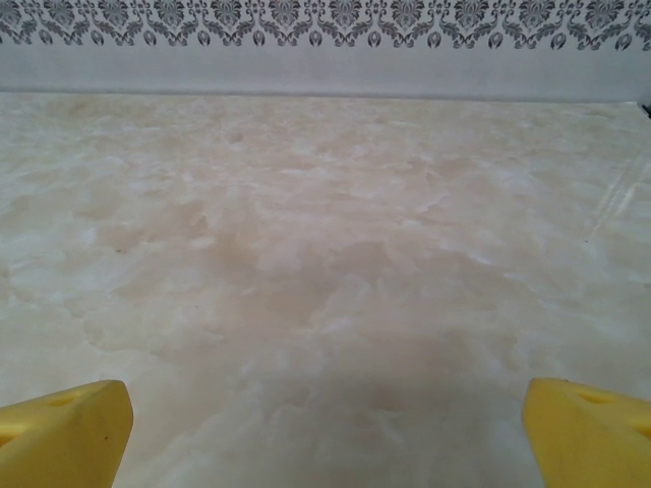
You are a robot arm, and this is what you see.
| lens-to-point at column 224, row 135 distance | 0.358 metres. |
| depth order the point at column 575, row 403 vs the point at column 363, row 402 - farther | The point at column 363, row 402. |
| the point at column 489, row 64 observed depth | 0.399 metres. |
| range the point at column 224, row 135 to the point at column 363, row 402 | 0.267 metres. |
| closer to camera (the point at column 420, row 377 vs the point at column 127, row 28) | The point at column 420, row 377. |
